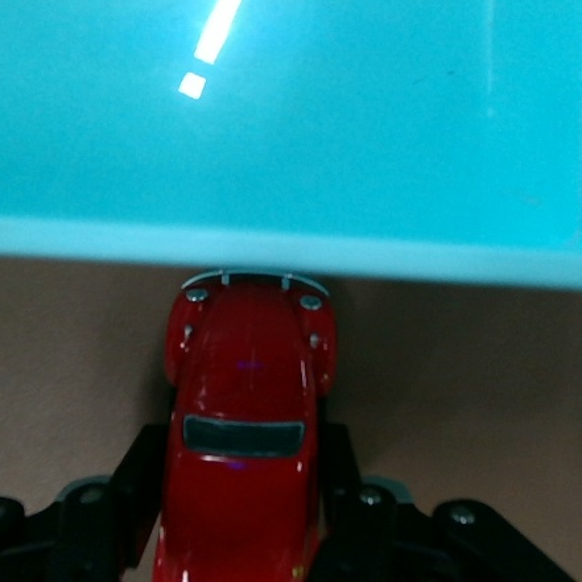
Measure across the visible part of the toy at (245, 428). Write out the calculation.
Physical span ≈ 3.6 cm
Opposite edges: (171, 425), (317, 432)
Apparent span = sqrt((317 - 171)^2 + (432 - 425)^2) = 146 px
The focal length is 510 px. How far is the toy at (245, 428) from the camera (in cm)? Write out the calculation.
Distance = focal length * physical span / apparent span = 510 * 3.6 / 146 = 12.6 cm
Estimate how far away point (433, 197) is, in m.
0.158
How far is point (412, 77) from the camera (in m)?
0.159
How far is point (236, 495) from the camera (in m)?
0.118
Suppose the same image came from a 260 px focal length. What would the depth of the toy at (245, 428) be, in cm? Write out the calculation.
Distance = focal length * physical span / apparent span = 260 * 3.6 / 146 = 6.4 cm
